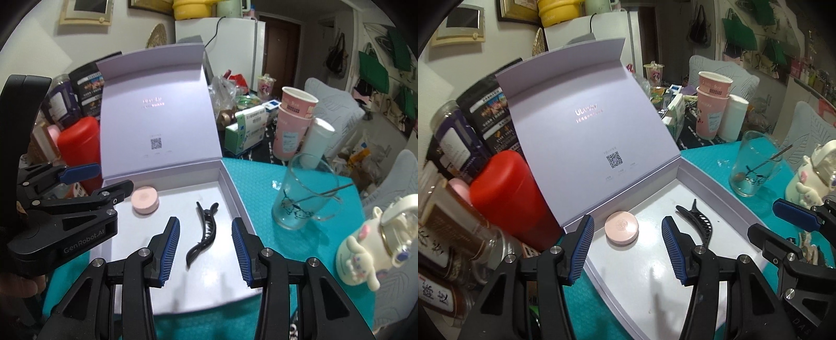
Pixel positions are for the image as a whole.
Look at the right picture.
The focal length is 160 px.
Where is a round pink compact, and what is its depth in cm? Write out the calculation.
Location: (622, 231)
Endpoints: (605, 233), (638, 223)
Apparent span = √((638 - 605)² + (233 - 223)²) = 34 px
Physical span ≈ 4.9 cm
Depth = focal length · physical span / apparent span = 160 · 4.9 / 34 = 23.1 cm
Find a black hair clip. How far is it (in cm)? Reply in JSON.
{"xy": [700, 222], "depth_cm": 21.9}
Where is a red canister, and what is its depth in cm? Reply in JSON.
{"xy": [507, 193], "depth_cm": 14.5}
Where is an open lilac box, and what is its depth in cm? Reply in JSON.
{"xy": [734, 204], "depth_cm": 20.2}
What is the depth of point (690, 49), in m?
1.735
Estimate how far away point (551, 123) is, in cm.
20.4
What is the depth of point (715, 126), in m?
0.355
